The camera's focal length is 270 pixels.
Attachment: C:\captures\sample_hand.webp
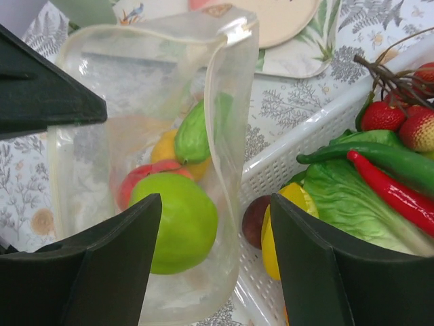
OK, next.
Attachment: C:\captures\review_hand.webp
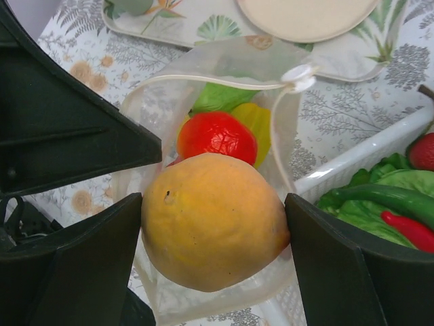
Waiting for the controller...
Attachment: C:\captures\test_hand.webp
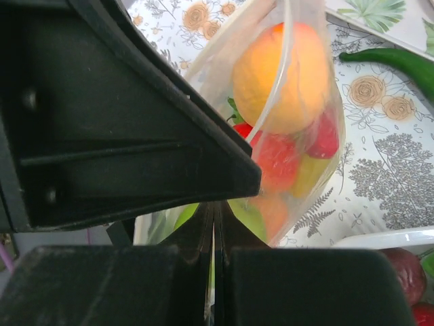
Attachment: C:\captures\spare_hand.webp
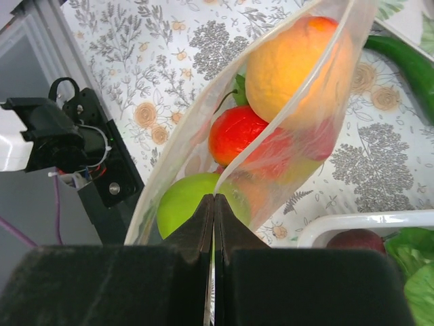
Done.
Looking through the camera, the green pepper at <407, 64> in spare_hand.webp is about 0.30 m away.
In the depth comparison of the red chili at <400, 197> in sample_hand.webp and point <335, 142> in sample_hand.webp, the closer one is the red chili at <400, 197> in sample_hand.webp.
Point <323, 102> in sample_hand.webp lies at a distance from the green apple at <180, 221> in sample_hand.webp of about 0.30 m.
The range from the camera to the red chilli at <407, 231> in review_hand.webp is 0.23 m.
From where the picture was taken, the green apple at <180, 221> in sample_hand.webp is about 0.19 m away.
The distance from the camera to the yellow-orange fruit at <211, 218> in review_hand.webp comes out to 0.11 m.
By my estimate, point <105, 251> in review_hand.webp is 0.10 m from the camera.
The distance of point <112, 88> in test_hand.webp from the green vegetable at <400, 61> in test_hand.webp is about 0.33 m.
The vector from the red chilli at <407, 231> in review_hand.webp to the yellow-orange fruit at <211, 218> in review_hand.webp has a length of 0.21 m.
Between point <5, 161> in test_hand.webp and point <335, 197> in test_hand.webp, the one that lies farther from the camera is point <335, 197> in test_hand.webp.
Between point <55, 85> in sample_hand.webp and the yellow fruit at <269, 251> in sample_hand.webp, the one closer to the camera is point <55, 85> in sample_hand.webp.
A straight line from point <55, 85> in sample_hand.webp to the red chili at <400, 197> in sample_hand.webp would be 0.27 m long.
